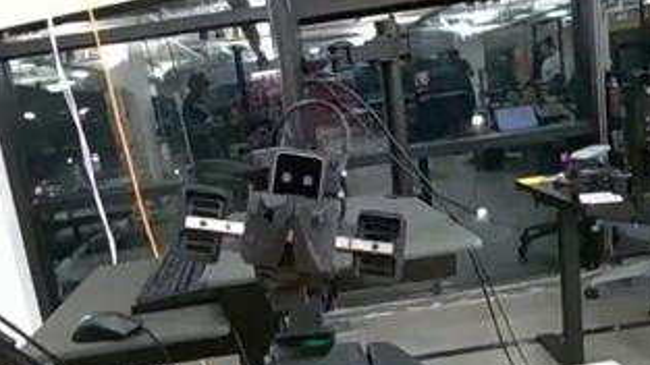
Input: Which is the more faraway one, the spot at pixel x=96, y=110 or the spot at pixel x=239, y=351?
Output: spot at pixel x=96, y=110
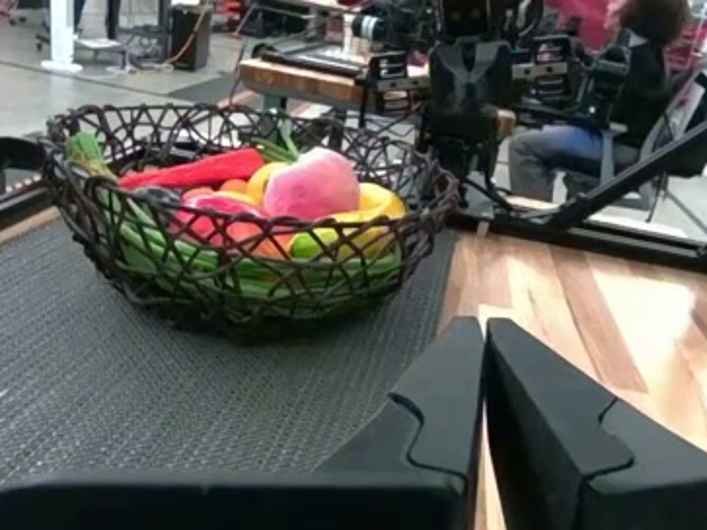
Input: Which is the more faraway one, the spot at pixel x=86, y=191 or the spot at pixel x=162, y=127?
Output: spot at pixel x=162, y=127
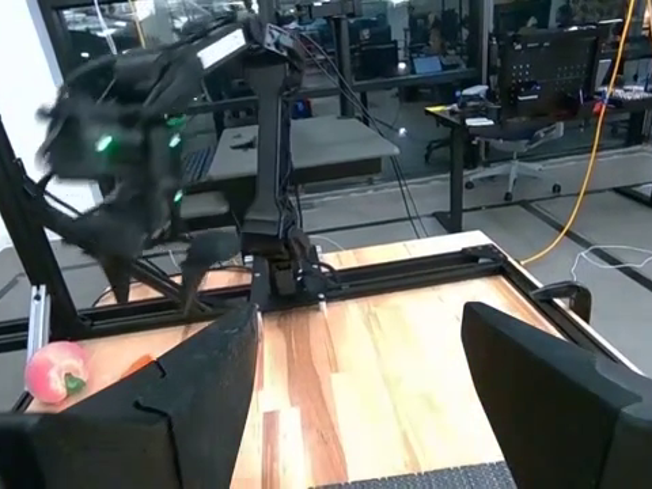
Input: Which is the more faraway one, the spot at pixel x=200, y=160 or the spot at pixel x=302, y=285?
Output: spot at pixel x=200, y=160
